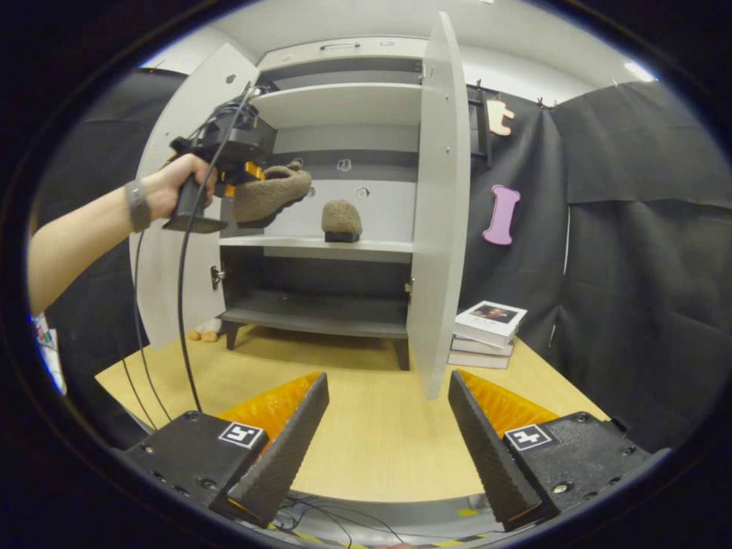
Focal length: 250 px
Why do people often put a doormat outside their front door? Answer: So that people can wipe dirt off their shoes before going inside.
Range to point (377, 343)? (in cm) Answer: Roughly 65.5 cm from the viewpoint.
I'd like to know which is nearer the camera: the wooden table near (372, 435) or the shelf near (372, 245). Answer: Going with the wooden table.
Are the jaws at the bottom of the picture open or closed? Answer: Open
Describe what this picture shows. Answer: A hand holds a gripper device gripping a brown shoe by an open white and grey cabinet with a matching shoe on its shelf, while another gripper's jaws are in the foreground.
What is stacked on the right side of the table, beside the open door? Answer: A stack of books
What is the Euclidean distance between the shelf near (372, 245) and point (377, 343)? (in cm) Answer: ~33.2 cm
